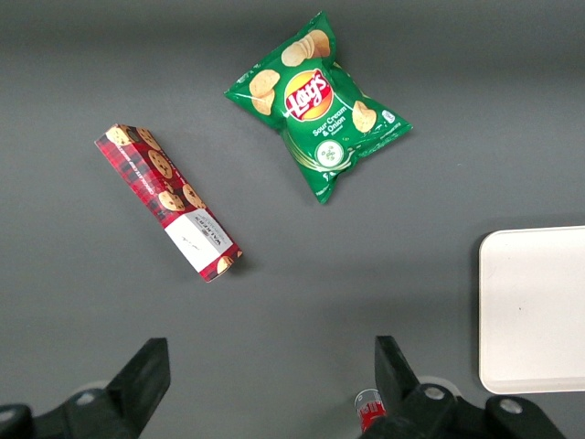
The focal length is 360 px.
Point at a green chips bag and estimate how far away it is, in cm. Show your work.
Pixel: (297, 91)
Edges: (272, 51), (363, 156)
Span in pixels = √((363 - 272)² + (156 - 51)²) = 139 px
Physical span ≈ 18.7 cm
Depth = focal length × physical span / span in pixels = 360 × 18.7 / 139 = 48.4 cm
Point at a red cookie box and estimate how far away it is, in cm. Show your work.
Pixel: (131, 148)
Edges: (112, 126), (226, 268)
Span in pixels = √((226 - 112)² + (268 - 126)²) = 182 px
Physical span ≈ 23.6 cm
Depth = focal length × physical span / span in pixels = 360 × 23.6 / 182 = 46.7 cm
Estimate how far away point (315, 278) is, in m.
0.560
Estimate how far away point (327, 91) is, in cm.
44.5
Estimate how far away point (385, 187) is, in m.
0.541
